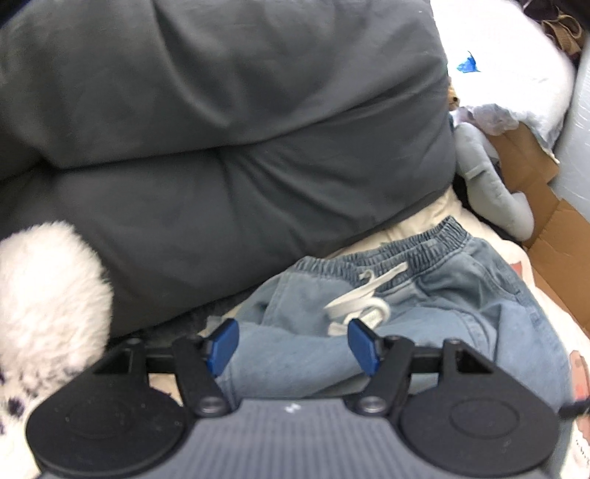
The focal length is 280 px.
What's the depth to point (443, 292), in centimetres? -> ~35.3 centimetres
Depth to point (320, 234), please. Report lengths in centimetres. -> ~35.9 centimetres
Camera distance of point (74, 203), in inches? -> ~7.1 inches
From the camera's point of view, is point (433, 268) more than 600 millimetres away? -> no
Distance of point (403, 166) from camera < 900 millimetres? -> yes
